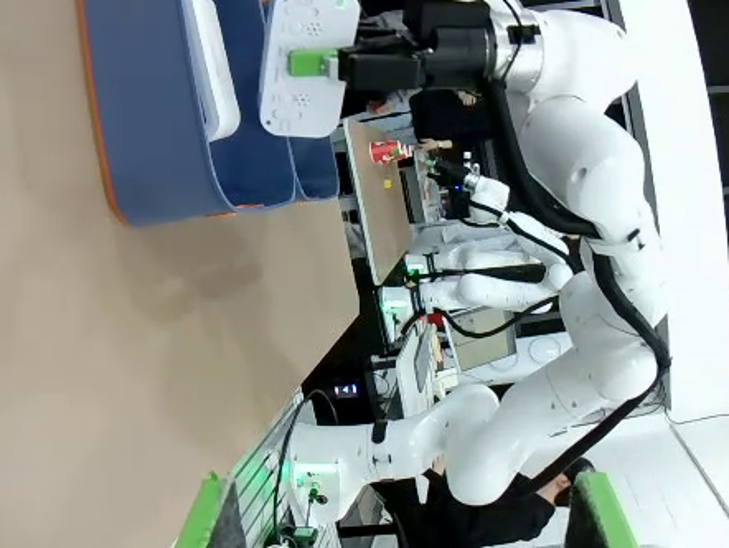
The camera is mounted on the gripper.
What distance separates pixel x=673, y=184 from the camera? [centimeters]
about 377 centimetres
Please tell me the depth of pixel x=710, y=307 as seen from the camera. [centimeters]
about 381 centimetres
closer one? pixel x=76, y=108 / pixel x=30, y=108
pixel x=30, y=108
For this image, is the camera closer to pixel x=310, y=109 or not, when compared with pixel x=393, y=160? True or false?
true
